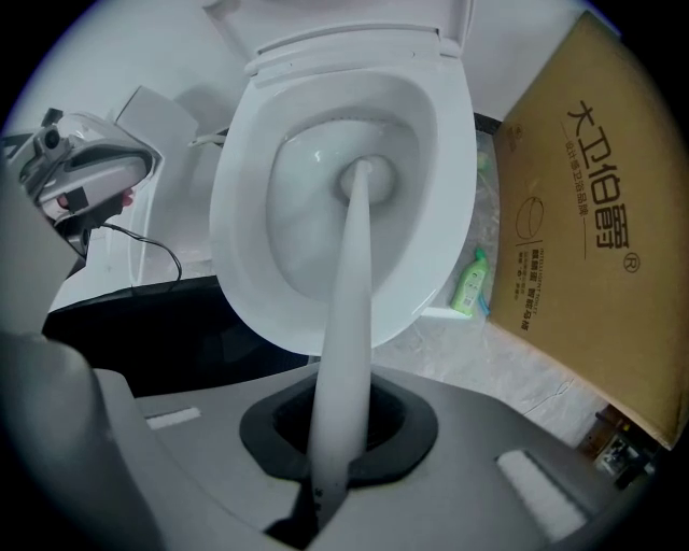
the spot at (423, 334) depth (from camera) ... 553 mm
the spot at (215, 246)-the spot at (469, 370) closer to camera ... The spot at (215, 246)
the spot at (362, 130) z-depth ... 275 mm
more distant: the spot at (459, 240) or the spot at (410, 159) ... The spot at (410, 159)
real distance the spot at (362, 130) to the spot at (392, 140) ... 73 mm
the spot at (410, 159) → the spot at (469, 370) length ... 766 mm
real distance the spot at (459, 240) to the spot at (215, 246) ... 297 mm
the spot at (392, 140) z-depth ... 255 mm
